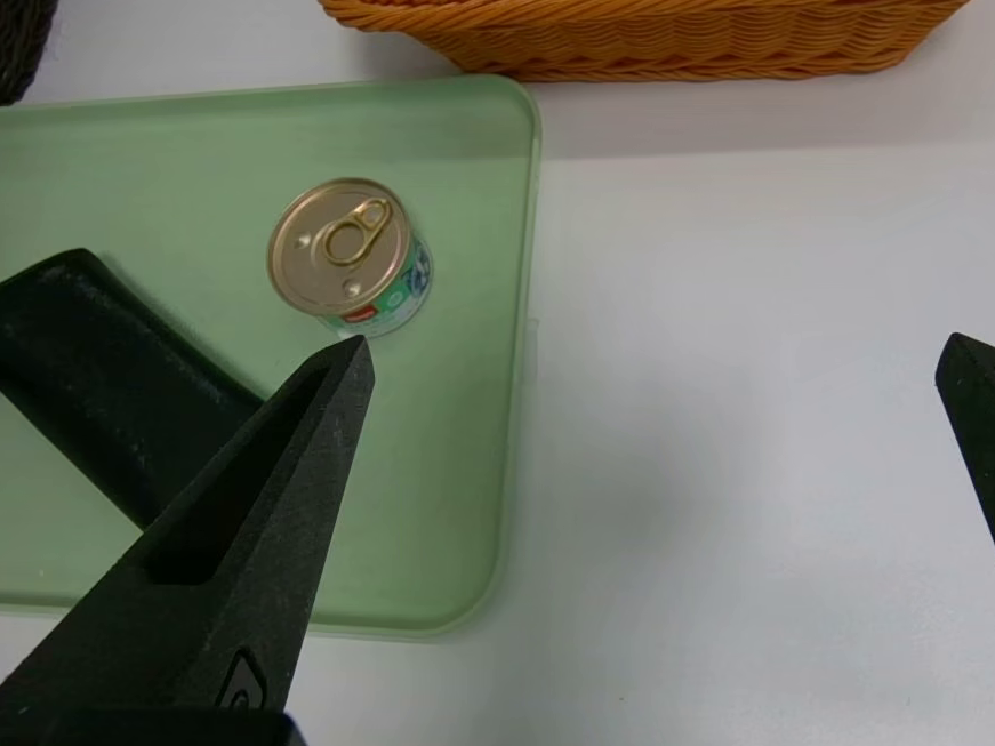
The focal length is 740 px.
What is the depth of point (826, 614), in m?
0.281
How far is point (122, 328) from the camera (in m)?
0.329
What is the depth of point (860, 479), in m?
0.294
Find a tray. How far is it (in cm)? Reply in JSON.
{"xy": [153, 182], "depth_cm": 39.6}
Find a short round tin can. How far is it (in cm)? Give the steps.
Position in the image: (346, 250)
Opposite edges: (306, 193), (388, 331)
Size in the image = sqrt((388 - 306)^2 + (331 - 193)^2) = 161 px
True size: about 7.2 cm
Distance from the camera = focal length * true size / size in the image = 740 * 7.2 / 161 = 33.1 cm
